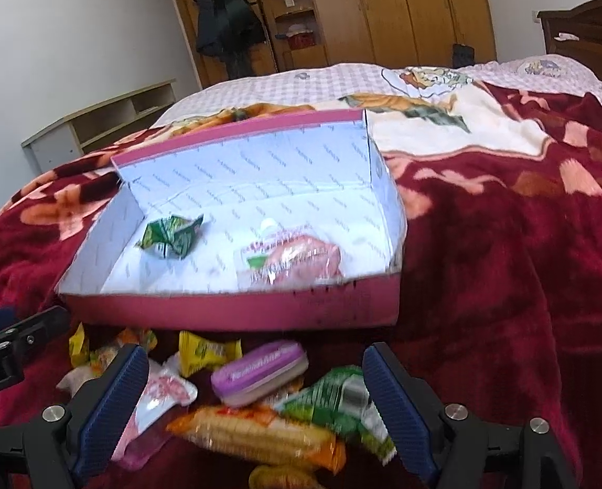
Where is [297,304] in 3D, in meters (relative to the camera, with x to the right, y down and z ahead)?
(-0.002, 0.035, 0.189)

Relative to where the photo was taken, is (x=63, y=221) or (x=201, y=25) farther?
(x=201, y=25)

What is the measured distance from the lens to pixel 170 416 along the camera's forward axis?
0.17 metres

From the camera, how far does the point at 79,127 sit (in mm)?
1244

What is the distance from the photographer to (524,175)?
1.018ft

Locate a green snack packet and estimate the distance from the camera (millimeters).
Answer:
[172, 233], 272 millimeters

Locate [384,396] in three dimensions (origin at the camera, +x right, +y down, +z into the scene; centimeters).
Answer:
(2.7, 4.6, 8.9)

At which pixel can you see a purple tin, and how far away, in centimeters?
(259,371), 17.0 centimeters

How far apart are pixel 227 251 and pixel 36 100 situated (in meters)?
1.83

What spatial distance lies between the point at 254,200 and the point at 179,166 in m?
0.09

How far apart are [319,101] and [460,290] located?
733 millimetres

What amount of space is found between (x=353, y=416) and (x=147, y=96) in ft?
7.31

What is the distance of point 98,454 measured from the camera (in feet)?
0.18

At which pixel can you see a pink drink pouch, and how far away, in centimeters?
(290, 258), 21.1 centimeters

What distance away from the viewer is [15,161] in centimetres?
111.2

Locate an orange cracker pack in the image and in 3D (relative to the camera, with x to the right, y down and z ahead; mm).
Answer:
[256,435], at (-19, 93, 137)

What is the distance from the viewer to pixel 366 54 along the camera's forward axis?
8.009ft

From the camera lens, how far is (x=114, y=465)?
150 mm

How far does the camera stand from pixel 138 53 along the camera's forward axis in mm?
2104

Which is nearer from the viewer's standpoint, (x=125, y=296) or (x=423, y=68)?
(x=125, y=296)

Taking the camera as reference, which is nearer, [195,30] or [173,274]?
[173,274]
